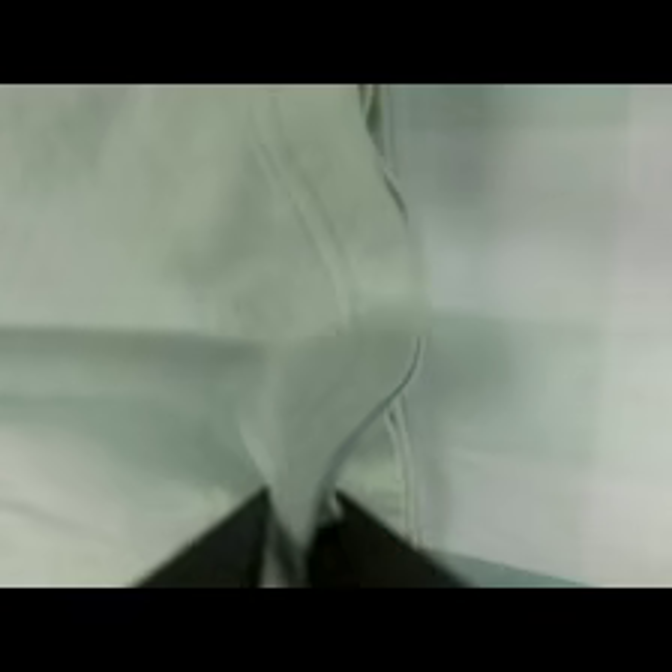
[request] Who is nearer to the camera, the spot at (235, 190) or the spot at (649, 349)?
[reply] the spot at (649, 349)
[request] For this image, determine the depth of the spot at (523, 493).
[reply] 19.0 cm
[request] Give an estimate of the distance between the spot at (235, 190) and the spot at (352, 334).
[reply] 4.9 cm
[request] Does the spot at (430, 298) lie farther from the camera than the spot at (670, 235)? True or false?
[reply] true
